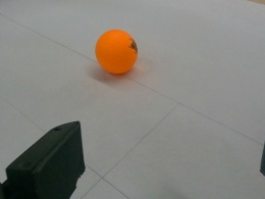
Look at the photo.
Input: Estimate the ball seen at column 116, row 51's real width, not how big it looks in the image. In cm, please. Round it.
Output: Maybe 4 centimetres.
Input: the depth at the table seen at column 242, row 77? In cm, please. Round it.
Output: Roughly 23 centimetres from the viewpoint.
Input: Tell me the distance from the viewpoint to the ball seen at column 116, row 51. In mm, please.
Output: 196 millimetres from the camera.
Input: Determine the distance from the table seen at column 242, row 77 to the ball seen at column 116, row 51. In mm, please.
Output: 127 millimetres or so.
